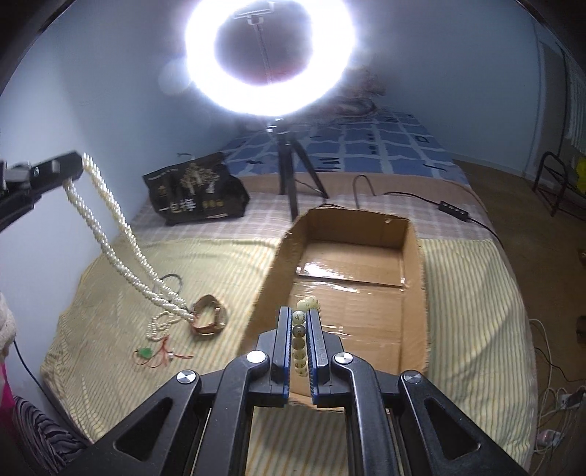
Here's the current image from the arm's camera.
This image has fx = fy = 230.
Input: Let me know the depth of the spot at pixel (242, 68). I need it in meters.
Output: 0.272
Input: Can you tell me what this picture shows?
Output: A gripper holds a strand of beads over an open brown box on a cloth-covered surface, with other jewellery to the left, a second arm dangling pale strands, and a bright ring light on a tripod behind.
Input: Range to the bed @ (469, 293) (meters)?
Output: 0.254
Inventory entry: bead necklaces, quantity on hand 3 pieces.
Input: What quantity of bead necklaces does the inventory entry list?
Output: The entry lists 3 pieces.
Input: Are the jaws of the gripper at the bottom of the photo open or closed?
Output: They look closed or nearly closed, with the two fingers close together around a strand of beads.
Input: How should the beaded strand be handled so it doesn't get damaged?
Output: Hold it gently and lift it slowly without tugging, so that the string doesn't snap or tangle.
